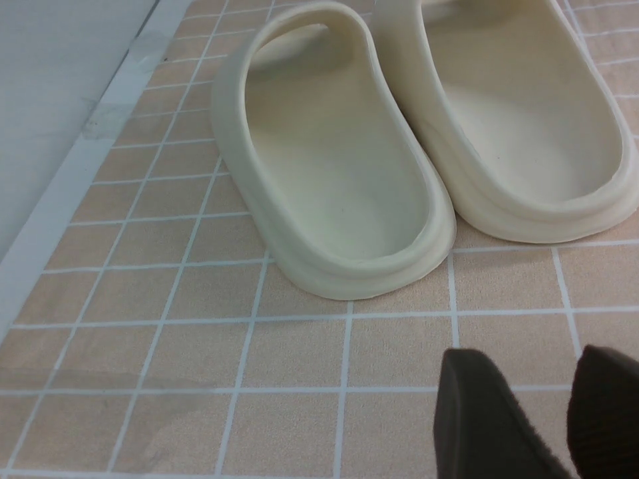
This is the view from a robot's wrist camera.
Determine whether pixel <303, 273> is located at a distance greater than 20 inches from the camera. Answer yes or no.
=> No
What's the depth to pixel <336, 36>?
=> It's about 33.1 centimeters away.
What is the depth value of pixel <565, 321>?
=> I'd say 26.9 centimeters.
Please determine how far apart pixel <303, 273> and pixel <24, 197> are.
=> Straight line: 23.1 centimeters.
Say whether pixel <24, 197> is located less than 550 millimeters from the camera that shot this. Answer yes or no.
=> Yes
